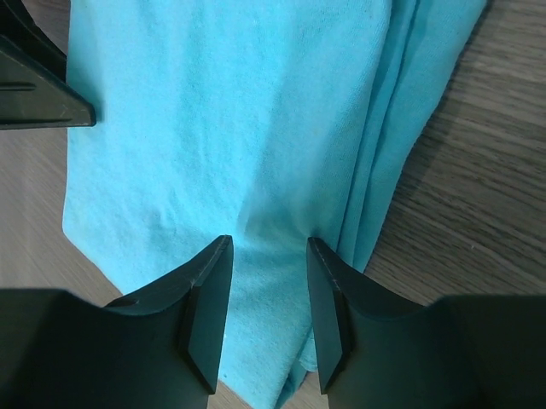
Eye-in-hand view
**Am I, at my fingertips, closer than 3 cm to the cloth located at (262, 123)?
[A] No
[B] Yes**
A

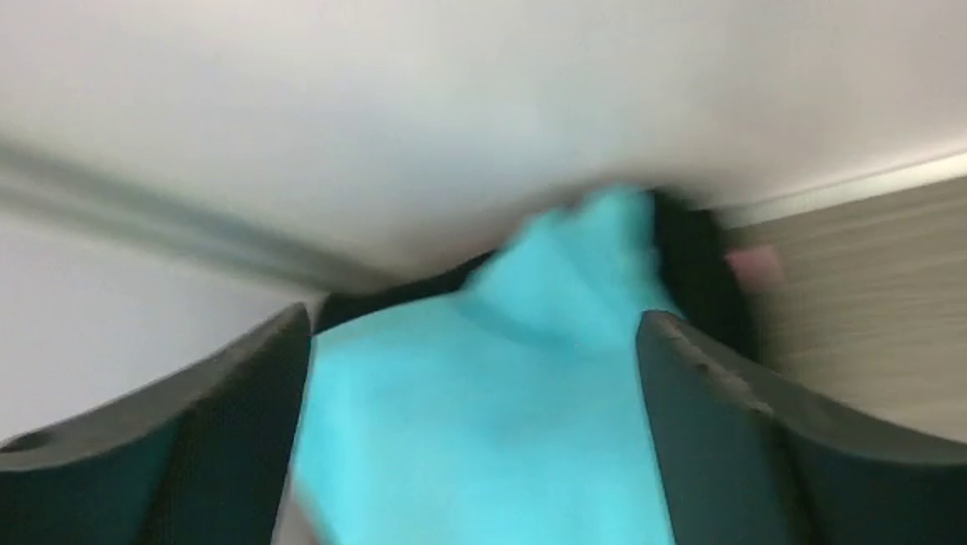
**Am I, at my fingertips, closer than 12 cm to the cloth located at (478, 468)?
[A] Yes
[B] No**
B

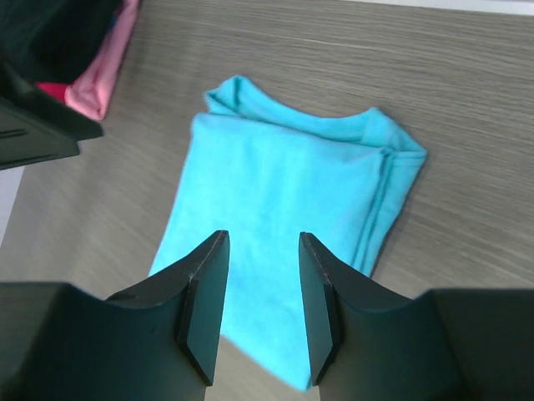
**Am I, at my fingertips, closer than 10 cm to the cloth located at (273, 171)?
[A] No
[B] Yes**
A

